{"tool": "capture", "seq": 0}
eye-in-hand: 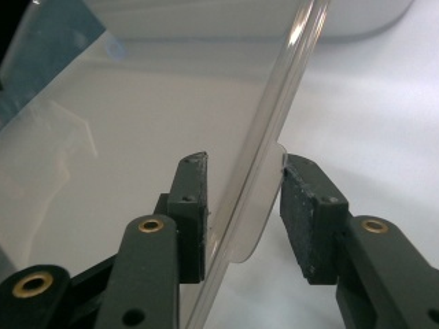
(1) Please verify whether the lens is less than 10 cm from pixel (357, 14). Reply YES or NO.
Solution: NO
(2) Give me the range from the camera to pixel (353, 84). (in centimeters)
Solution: Looking through the camera, pixel (353, 84) is about 15.4 cm away.
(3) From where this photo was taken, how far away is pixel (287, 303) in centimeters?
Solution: Pixel (287, 303) is at a depth of 10.9 cm.
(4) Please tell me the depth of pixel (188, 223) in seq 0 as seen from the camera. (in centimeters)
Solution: Relative to the camera, pixel (188, 223) in seq 0 sits at a depth of 7.5 cm.
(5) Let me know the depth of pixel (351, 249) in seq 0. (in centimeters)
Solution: Pixel (351, 249) in seq 0 is at a depth of 6.7 cm.
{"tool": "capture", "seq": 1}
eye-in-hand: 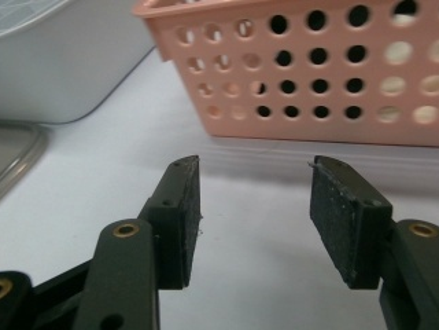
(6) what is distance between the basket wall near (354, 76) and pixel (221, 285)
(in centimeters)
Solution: Measured in 3D, the distance from the basket wall near (354, 76) to pixel (221, 285) is 10.6 cm.
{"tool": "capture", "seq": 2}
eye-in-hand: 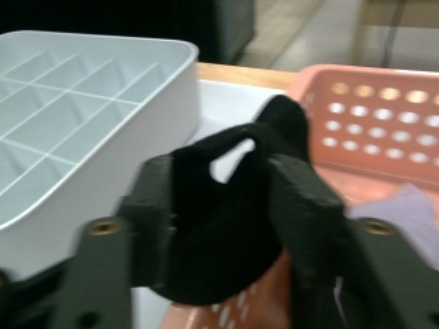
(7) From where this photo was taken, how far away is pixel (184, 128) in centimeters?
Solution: Looking through the camera, pixel (184, 128) is about 28.1 cm away.
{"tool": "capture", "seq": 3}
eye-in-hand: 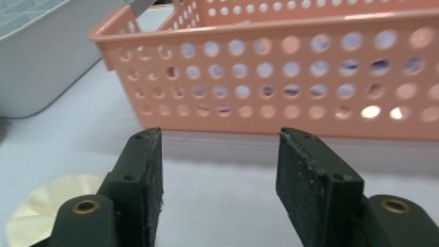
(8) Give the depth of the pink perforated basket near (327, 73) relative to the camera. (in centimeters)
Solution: From the viewpoint of this photo, the pink perforated basket near (327, 73) is 18.1 cm away.
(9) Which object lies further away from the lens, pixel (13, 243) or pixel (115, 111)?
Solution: Between pixel (13, 243) and pixel (115, 111), the more distant from the lens is pixel (115, 111).
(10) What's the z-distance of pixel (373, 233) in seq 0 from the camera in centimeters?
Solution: Pixel (373, 233) in seq 0 appears at a camera distance of 6.6 cm.
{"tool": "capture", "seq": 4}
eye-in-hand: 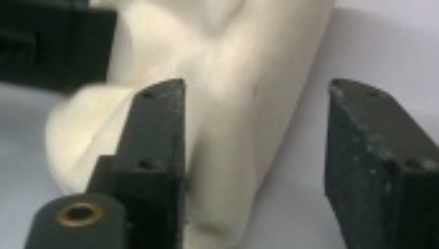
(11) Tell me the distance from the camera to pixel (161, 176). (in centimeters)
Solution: The camera sees pixel (161, 176) at a depth of 7.0 cm.
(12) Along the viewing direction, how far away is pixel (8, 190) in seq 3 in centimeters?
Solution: From the lens, pixel (8, 190) in seq 3 is about 22.1 cm away.
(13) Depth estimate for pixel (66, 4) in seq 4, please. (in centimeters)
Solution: The depth at pixel (66, 4) in seq 4 is 13.5 cm.
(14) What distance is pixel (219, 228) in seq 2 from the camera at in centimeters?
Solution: Along the camera's viewing axis, pixel (219, 228) in seq 2 is 11.1 cm out.
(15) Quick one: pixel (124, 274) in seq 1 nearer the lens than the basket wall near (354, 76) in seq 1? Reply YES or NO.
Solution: YES
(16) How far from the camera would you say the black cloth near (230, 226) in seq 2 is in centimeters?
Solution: Measured from the camera, the black cloth near (230, 226) in seq 2 is 11.0 cm away.
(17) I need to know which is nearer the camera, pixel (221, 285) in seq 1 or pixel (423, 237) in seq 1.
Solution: The nearer to the camera, of pixel (221, 285) in seq 1 and pixel (423, 237) in seq 1, is pixel (423, 237) in seq 1.
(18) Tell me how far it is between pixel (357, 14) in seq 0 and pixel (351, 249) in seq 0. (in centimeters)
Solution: Measured point to point, pixel (357, 14) in seq 0 and pixel (351, 249) in seq 0 are 14.4 cm apart.
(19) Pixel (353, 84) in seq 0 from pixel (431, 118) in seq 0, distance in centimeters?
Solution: A string stretched from pixel (353, 84) in seq 0 to pixel (431, 118) in seq 0 would measure 4.2 cm.
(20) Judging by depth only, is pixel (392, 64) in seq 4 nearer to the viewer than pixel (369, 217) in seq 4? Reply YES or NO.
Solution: NO
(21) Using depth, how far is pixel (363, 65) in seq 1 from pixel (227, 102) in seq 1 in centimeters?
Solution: The distance separating pixel (363, 65) in seq 1 and pixel (227, 102) in seq 1 is roughly 7.0 cm.
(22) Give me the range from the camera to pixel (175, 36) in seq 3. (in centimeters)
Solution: From the lens, pixel (175, 36) in seq 3 is about 18.7 cm away.
